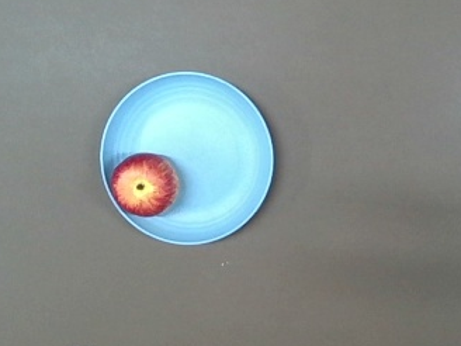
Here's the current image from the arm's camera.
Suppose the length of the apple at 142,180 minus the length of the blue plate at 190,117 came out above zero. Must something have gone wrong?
yes
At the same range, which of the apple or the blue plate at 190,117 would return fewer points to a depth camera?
the apple
